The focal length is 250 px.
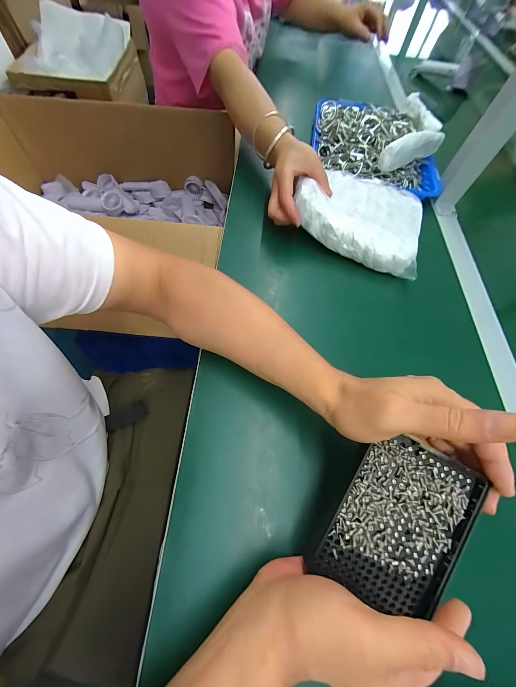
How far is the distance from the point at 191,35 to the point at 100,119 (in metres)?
0.426

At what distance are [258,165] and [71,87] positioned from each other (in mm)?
1240

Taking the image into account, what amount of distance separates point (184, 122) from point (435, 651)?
3.367 ft

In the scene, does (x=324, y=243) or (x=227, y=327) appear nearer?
(x=227, y=327)

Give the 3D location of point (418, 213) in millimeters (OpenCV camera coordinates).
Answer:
(257, -205, 441)

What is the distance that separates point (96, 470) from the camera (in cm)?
31.6

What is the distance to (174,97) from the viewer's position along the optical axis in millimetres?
779

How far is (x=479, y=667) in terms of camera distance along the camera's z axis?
0.138m

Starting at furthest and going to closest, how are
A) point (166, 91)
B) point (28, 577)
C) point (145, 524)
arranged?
point (166, 91), point (145, 524), point (28, 577)

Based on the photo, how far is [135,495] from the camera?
365 millimetres

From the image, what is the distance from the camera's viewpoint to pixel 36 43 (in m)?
1.331

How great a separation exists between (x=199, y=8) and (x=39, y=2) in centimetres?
147.6

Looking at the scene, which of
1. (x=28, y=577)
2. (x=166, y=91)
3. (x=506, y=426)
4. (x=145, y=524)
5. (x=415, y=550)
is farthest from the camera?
(x=166, y=91)

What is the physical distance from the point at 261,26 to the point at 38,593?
1.169m

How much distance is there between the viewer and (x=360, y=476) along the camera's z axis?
207 millimetres

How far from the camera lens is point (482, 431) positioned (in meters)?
0.150

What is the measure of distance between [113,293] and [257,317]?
17.6cm

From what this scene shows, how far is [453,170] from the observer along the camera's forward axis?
0.503 metres

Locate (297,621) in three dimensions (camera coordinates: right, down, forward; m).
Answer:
(0.024, 0.180, 0.148)

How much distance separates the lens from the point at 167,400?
17.30 inches

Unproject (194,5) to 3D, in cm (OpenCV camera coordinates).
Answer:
(-12.6, -63.2, 51.8)

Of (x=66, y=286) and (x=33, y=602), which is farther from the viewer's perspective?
(x=33, y=602)
